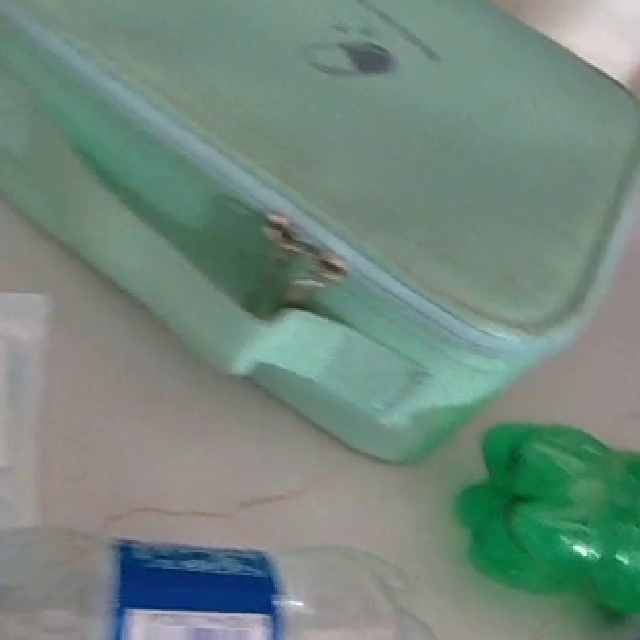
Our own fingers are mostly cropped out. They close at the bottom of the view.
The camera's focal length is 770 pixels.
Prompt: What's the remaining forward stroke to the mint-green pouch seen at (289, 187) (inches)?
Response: 6.6 in

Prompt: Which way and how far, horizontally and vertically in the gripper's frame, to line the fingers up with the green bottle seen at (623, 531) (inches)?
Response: Right 3.8 in; down 3.9 in

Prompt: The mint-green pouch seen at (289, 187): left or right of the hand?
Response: Left

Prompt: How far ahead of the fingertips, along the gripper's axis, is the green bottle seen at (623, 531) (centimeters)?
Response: 13.9 cm

